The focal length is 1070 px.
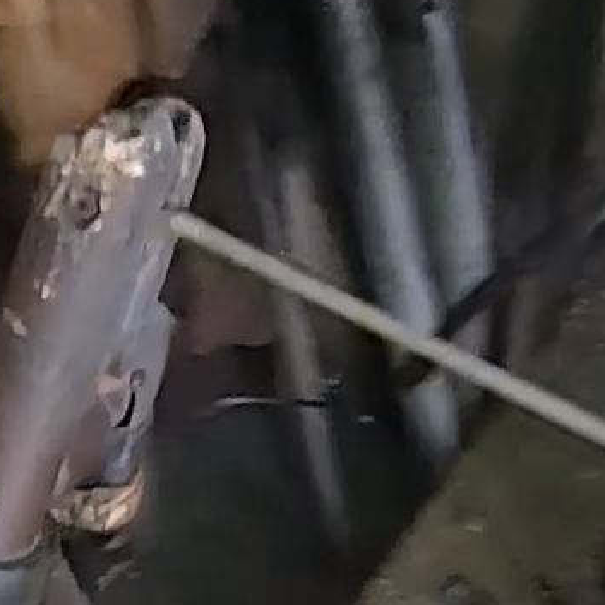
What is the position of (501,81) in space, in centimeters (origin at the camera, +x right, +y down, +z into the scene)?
(22.2, -24.6, 120.0)

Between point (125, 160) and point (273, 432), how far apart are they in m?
1.39

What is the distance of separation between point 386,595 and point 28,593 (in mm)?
205

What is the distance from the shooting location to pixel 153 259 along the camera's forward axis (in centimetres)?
24.3

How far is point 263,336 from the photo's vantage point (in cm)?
120.7

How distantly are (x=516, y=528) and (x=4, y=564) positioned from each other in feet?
0.86

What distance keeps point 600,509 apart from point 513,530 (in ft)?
0.14

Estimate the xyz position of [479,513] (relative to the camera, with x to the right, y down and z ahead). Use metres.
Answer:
(0.076, 0.091, 0.455)

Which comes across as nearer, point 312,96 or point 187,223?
point 187,223

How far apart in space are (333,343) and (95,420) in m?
1.36

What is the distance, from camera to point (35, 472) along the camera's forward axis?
0.794 feet

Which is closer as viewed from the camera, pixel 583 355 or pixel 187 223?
pixel 187 223

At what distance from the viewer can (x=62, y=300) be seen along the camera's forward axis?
225mm

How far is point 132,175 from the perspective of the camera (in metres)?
0.22

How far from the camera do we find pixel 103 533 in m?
0.31

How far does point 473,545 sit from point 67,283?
0.897ft

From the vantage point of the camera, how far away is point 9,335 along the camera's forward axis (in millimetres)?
229

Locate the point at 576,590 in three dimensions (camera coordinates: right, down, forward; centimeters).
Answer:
(11.3, 11.9, 43.2)

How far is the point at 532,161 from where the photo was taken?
1220mm

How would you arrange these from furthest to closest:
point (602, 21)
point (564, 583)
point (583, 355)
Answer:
point (602, 21) → point (583, 355) → point (564, 583)

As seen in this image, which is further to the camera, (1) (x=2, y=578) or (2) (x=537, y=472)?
(2) (x=537, y=472)

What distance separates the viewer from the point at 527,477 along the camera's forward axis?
47.0 centimetres

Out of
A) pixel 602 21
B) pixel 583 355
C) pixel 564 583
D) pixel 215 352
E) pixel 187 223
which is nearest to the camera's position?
pixel 187 223
